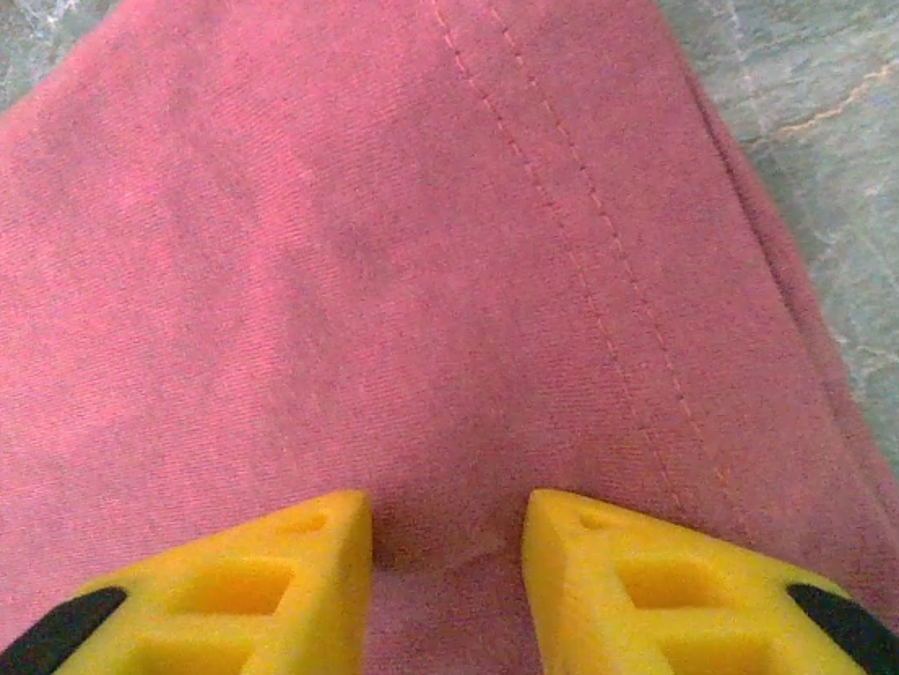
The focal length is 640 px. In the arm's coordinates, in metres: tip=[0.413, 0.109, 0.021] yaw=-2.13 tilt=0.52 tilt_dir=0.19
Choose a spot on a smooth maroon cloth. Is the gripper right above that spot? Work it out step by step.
Smooth maroon cloth: at (384, 207)
Spot straight below the gripper: (454, 516)
Error right in the image ≈ -0.011 m
Error up in the image ≈ 0.045 m
Image right, in the arm's axes = (cos(yaw), sin(yaw)) = (cos(-2.13), sin(-2.13)) = (-0.531, -0.848)
Image up, in the arm's axes = (-sin(yaw), cos(yaw)) = (0.848, -0.531)
Move = error right · image right + error up · image up = -0.011 · (-0.531, -0.848) + 0.045 · (0.848, -0.531) = (0.044, -0.015) m
New position = tip + move = (0.413, 0.109) + (0.044, -0.015) = (0.457, 0.094) m
Distance to move = √(0.044² + (-0.015)²) = 0.046 m
Lined up (within 0.02 m)? 0.046 ≥ 0.02, so no
